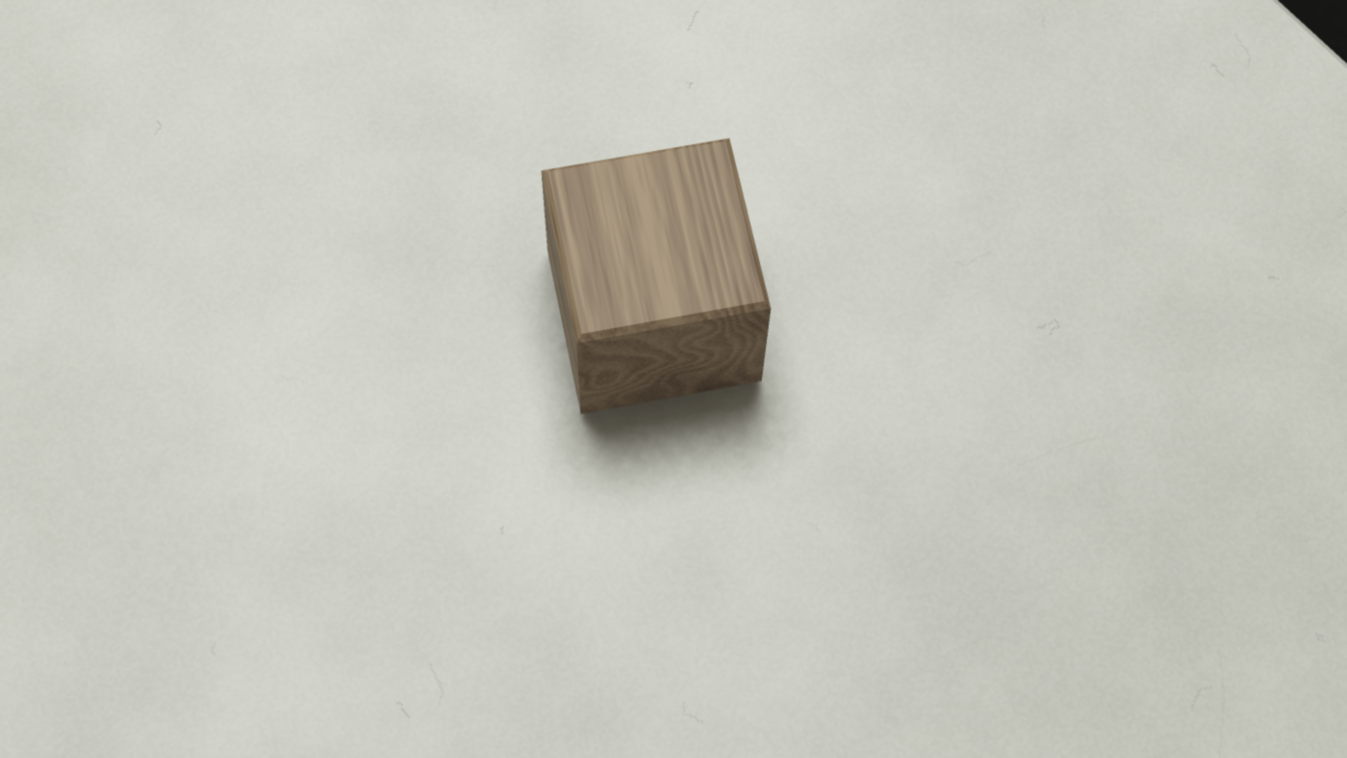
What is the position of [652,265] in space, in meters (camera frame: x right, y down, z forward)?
(-0.003, -0.017, 0.347)

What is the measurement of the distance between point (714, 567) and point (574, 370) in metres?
0.038

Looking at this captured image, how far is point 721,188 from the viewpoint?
35.3cm

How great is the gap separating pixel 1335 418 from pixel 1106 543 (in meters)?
0.044

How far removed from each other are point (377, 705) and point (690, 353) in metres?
0.071

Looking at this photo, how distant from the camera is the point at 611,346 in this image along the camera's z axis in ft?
1.139

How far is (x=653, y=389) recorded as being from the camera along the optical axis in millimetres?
365

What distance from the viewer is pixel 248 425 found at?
368 mm

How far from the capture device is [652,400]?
0.370 m

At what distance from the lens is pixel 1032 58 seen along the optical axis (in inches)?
15.63

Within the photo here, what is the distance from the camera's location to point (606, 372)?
35.6 cm

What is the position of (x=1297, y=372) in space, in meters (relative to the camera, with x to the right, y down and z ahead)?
(0.101, -0.001, 0.375)

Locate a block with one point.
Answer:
(655, 275)

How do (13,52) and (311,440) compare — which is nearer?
(311,440)

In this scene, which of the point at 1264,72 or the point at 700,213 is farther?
the point at 1264,72

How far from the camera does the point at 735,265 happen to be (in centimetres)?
34.8

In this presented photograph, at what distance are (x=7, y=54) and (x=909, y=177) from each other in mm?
154

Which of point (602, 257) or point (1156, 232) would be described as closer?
point (602, 257)
